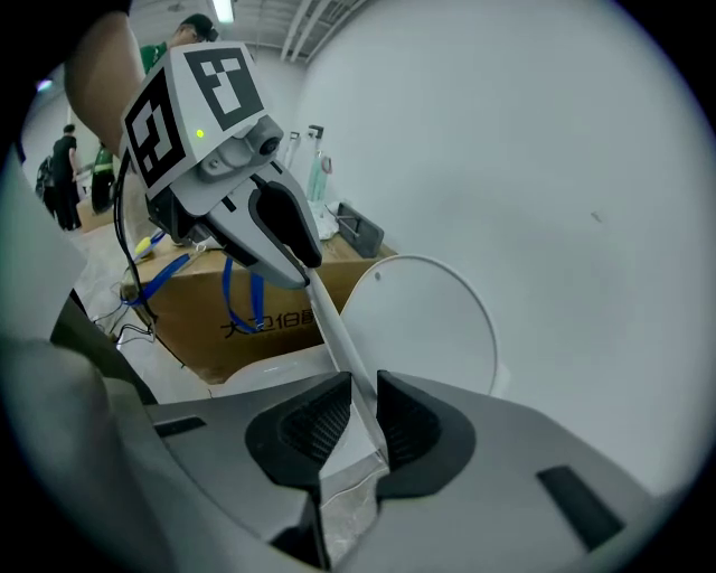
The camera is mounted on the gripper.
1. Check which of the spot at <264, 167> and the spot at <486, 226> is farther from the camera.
The spot at <486, 226>
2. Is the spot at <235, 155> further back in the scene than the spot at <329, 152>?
No
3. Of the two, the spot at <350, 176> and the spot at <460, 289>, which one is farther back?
The spot at <350, 176>
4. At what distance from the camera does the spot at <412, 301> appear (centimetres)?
29.9 centimeters
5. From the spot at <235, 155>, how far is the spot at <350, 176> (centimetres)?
93.4 centimeters
